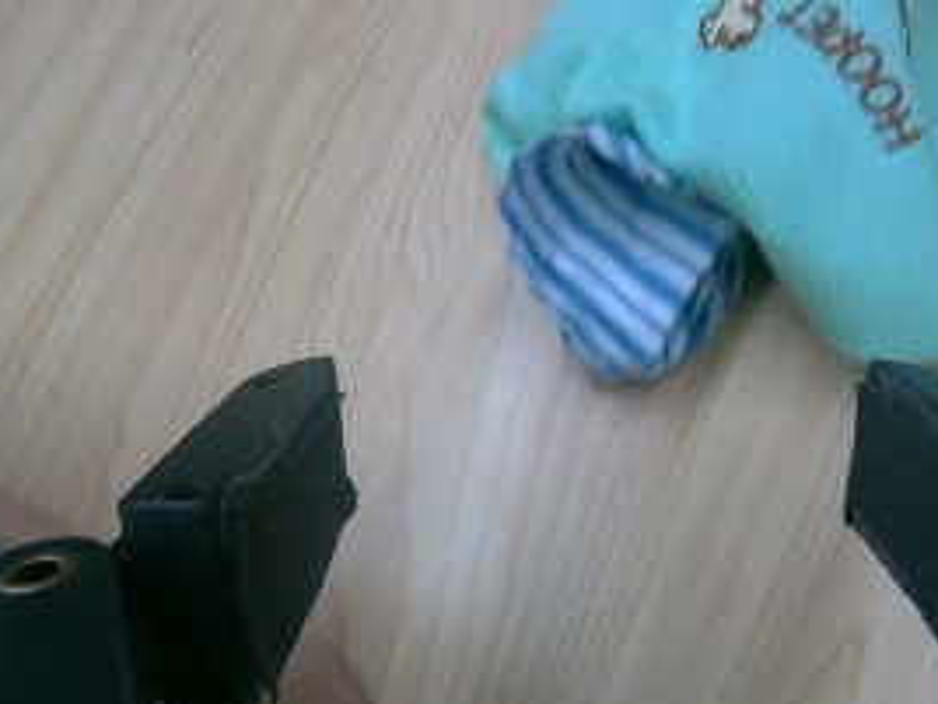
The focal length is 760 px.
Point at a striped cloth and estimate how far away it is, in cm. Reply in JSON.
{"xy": [628, 250], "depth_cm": 18.5}
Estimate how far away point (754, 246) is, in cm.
20.2
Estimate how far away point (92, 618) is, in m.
0.06
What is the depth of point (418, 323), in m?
0.23
